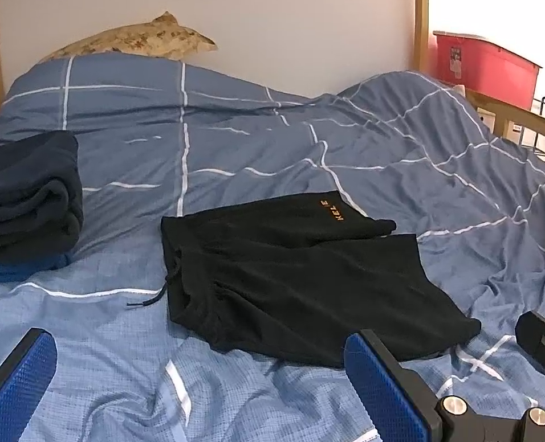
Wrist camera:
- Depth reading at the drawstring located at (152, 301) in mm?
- Close to 353 millimeters.
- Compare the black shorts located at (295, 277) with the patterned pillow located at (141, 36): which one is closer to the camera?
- The black shorts sit closer.
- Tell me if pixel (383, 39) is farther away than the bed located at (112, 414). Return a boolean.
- True
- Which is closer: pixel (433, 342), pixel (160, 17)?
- Pixel (433, 342) is closer.
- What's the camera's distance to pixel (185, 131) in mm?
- That's 842 millimeters.
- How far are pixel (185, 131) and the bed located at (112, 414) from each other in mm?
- I get 737 millimeters.
